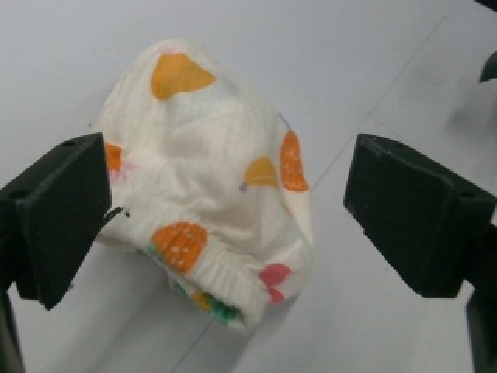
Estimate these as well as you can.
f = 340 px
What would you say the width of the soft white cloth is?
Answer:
0.11 meters.
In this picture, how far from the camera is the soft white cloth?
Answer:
0.12 meters.
